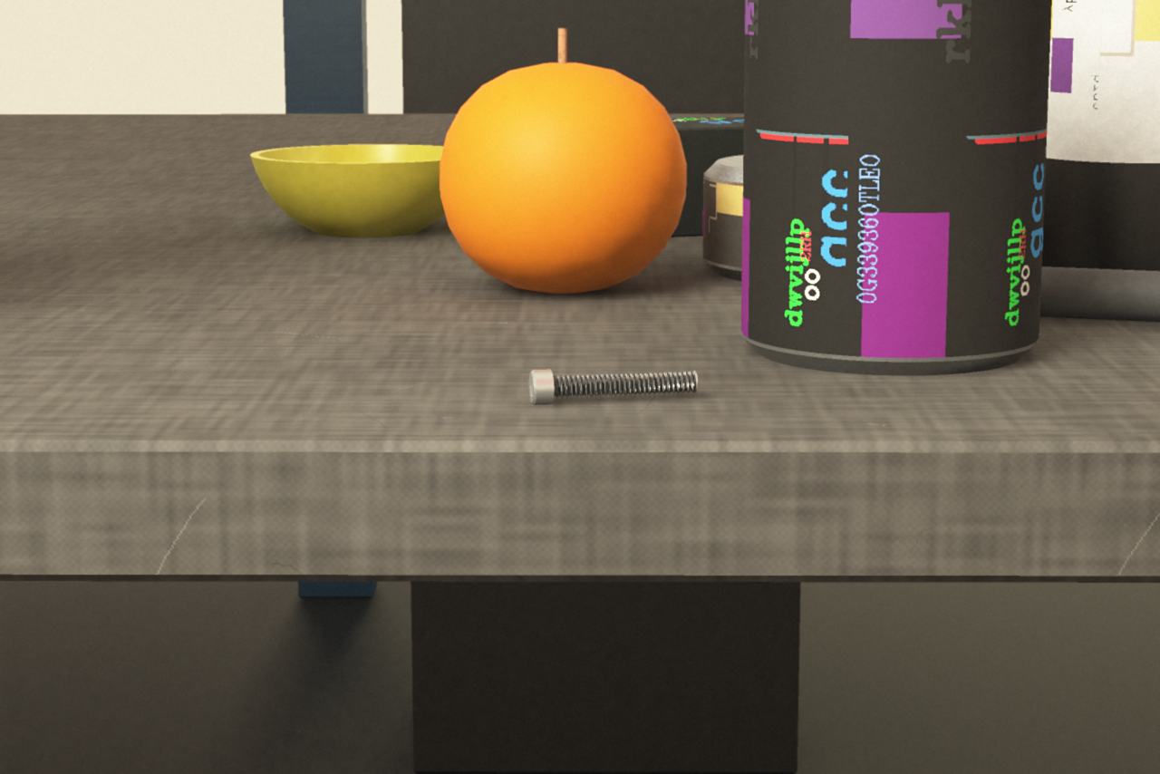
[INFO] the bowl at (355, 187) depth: 76.3 cm
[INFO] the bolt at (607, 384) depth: 48.4 cm
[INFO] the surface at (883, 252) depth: 50.9 cm
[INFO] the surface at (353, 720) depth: 264.0 cm
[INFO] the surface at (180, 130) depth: 131.9 cm
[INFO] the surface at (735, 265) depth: 67.1 cm
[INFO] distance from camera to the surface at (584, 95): 62.0 cm
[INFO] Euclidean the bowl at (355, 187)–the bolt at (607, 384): 29.9 cm
